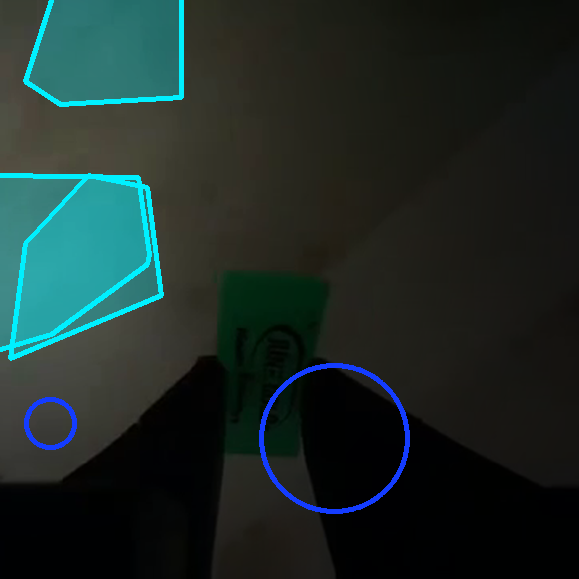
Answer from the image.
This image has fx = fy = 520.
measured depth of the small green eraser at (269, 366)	0.10 meters.
